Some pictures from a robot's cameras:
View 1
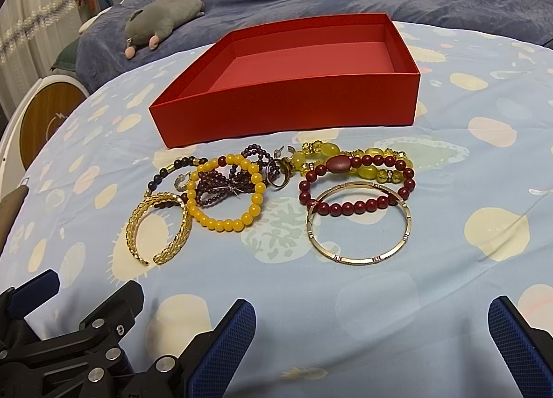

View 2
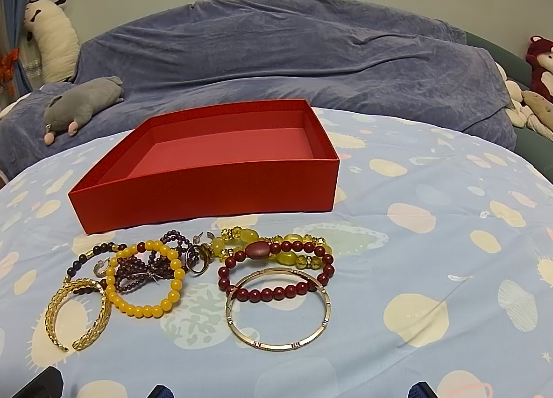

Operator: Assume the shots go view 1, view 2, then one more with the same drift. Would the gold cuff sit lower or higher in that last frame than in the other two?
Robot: lower
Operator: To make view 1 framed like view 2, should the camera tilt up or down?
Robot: up
